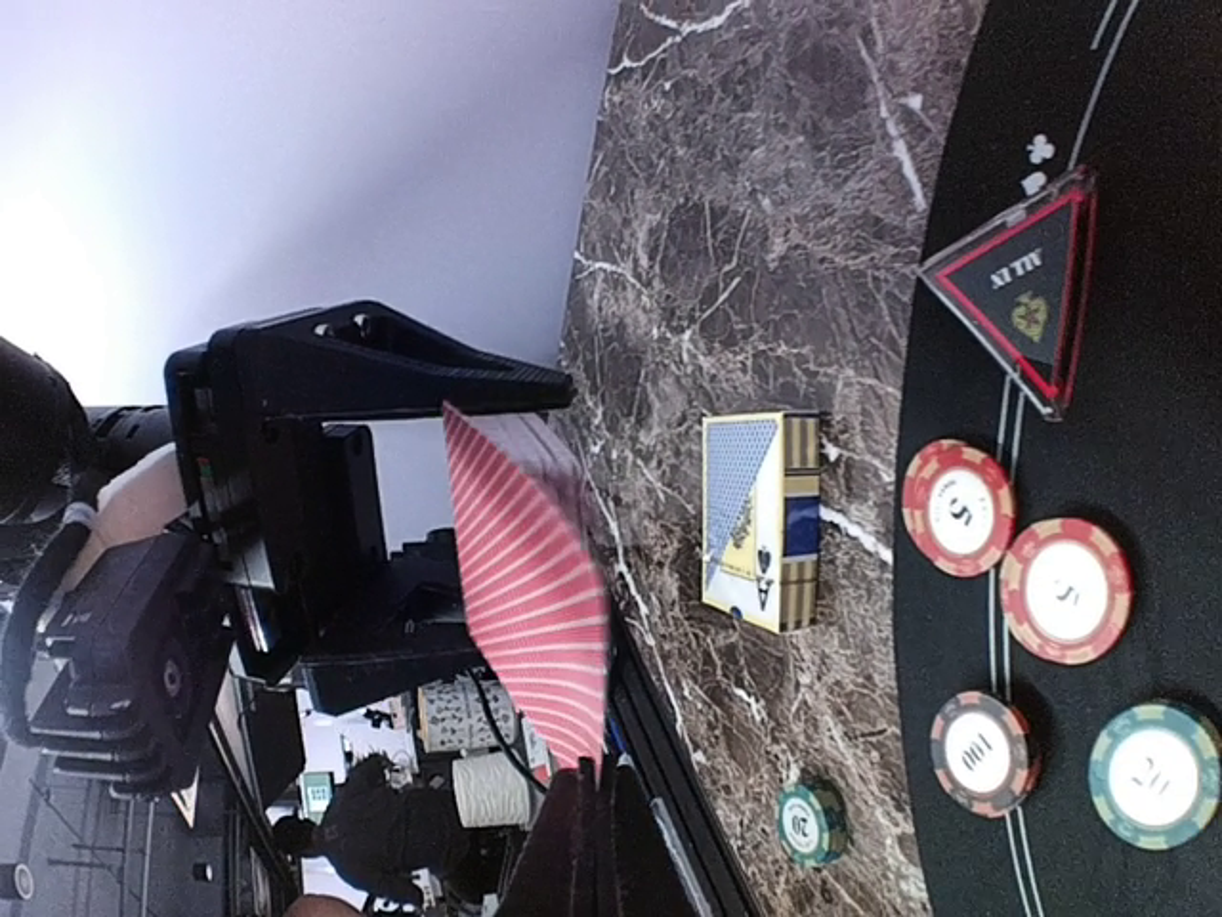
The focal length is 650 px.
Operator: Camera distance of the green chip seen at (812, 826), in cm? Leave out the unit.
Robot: 24
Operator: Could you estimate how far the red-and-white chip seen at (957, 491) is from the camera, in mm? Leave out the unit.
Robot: 179
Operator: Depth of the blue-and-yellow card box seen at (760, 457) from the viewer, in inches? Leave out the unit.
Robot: 10
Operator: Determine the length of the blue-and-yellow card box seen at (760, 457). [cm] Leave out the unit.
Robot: 9
